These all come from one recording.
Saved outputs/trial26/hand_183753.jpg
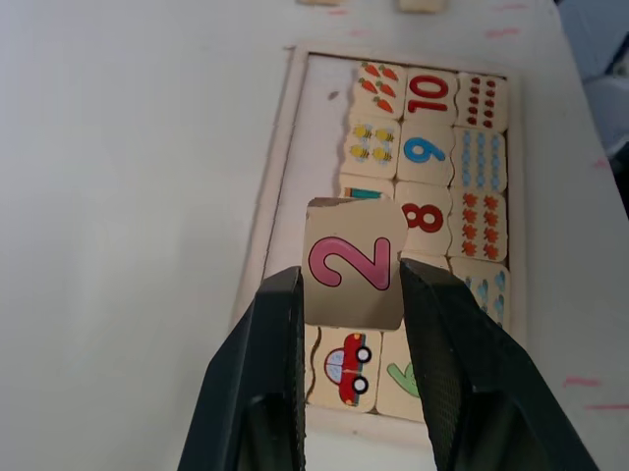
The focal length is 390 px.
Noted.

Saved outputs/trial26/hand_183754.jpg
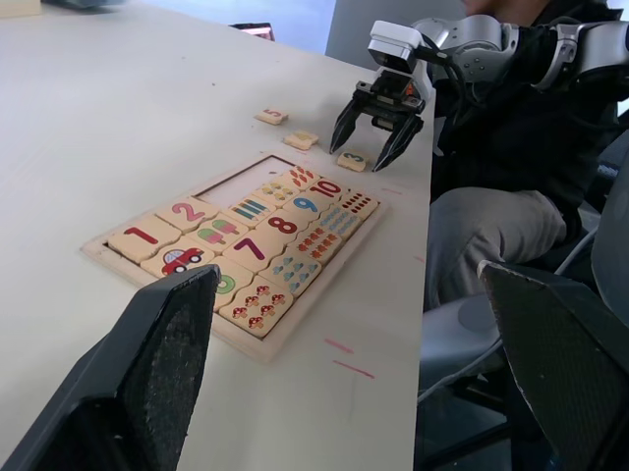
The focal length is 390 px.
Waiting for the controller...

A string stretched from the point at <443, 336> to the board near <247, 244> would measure 305 millimeters.
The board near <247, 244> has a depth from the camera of 246 millimeters.
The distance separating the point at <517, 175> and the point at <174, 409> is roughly 919 millimeters.
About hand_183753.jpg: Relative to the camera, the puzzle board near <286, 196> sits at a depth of 190 millimeters.
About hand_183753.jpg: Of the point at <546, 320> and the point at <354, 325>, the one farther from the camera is the point at <546, 320>.
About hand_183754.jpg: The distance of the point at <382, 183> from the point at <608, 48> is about 254 millimeters.
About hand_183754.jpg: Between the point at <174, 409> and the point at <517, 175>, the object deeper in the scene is the point at <517, 175>.
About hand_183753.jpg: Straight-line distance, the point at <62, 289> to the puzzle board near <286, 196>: 112 millimeters.
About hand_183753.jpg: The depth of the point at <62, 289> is 175 millimeters.
